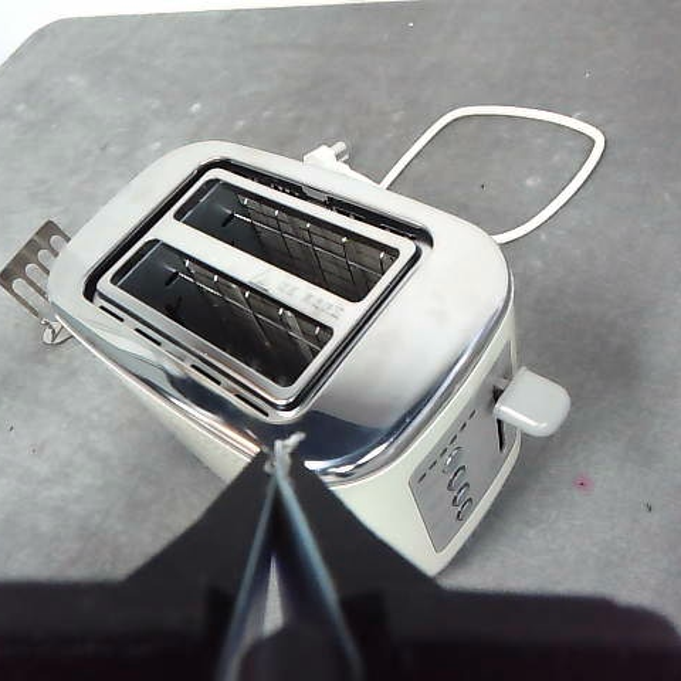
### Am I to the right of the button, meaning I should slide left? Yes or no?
No.

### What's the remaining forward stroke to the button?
14.7 cm.

